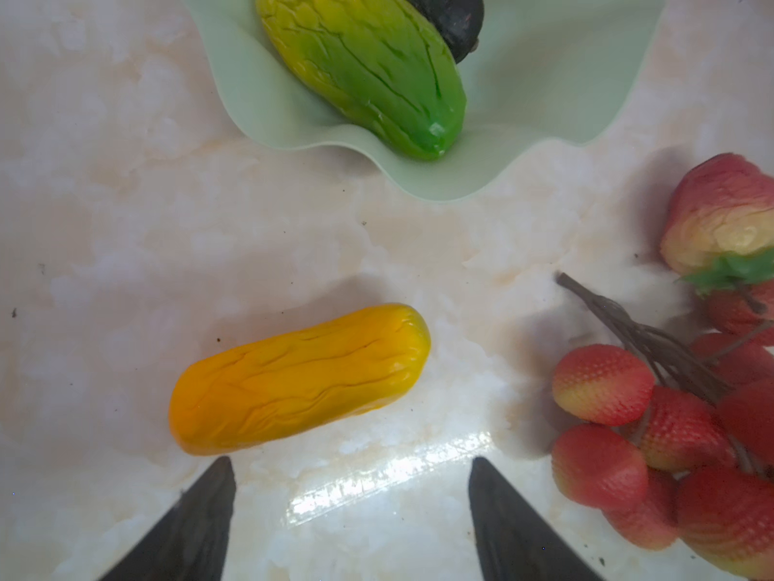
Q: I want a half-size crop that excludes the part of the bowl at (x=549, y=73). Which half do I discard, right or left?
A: right
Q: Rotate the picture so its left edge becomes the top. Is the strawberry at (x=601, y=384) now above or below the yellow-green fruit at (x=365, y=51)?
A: below
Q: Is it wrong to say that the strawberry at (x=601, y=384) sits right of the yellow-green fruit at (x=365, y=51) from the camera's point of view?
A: no
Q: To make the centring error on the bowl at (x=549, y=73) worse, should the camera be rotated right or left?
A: left
